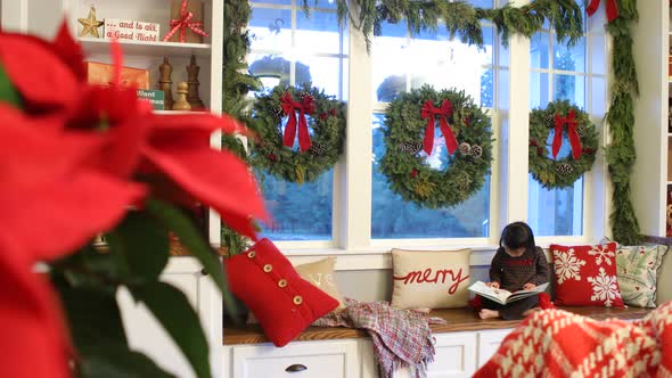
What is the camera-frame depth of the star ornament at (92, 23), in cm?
287.7
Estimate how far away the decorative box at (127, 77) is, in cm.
283.6
